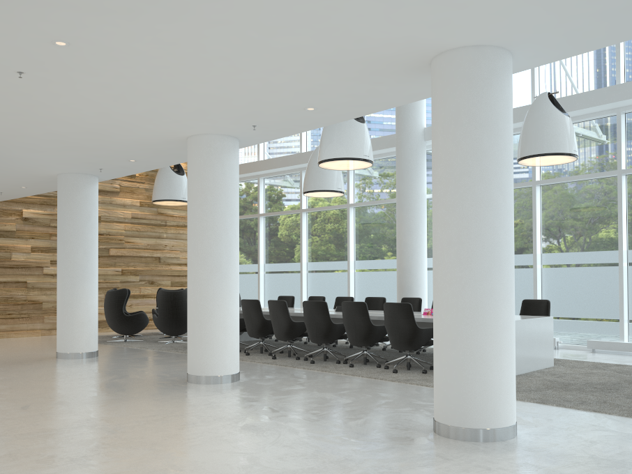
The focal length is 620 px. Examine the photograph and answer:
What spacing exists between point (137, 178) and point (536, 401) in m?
13.1

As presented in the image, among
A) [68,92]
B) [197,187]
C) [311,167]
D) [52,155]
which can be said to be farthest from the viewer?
[311,167]

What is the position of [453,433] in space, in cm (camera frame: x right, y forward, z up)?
(109, 480, -155)

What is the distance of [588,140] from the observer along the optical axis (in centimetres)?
1148

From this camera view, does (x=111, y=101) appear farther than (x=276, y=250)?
No

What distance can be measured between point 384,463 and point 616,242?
8525 mm

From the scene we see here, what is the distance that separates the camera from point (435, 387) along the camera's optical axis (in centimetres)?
503

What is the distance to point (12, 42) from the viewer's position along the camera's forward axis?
4.85m

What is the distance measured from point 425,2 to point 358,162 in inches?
210

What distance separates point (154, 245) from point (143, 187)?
1583 mm

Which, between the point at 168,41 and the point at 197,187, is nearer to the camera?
the point at 168,41

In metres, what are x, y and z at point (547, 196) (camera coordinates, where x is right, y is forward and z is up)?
(4.46, 11.99, 0.77)

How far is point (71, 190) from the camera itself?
408 inches

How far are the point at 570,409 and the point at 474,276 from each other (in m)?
2.16

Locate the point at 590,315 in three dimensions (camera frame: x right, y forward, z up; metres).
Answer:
(5.01, 11.23, -1.43)

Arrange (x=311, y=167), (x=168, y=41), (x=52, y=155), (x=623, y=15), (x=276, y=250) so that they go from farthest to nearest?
(x=276, y=250)
(x=311, y=167)
(x=52, y=155)
(x=168, y=41)
(x=623, y=15)

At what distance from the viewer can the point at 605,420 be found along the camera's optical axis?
5434 mm

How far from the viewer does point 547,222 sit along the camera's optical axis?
39.2 ft

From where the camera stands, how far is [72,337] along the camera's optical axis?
400 inches

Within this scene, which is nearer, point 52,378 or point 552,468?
point 552,468

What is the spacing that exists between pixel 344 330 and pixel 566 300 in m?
4.74

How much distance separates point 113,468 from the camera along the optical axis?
13.3 ft

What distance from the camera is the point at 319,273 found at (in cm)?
1603
